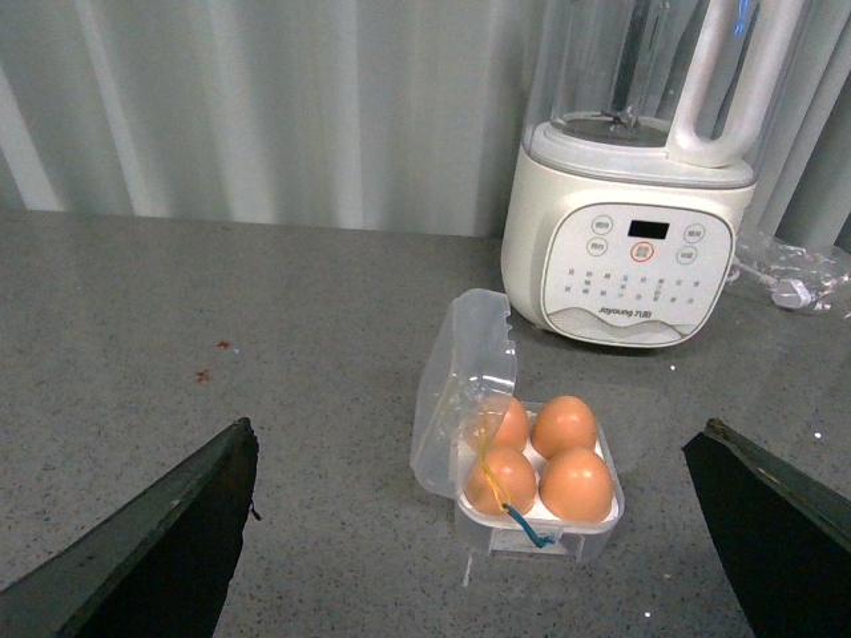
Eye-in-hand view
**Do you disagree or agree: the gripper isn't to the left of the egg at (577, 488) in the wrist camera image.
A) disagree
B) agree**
A) disagree

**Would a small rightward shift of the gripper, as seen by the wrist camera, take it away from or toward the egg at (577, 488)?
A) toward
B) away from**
A) toward

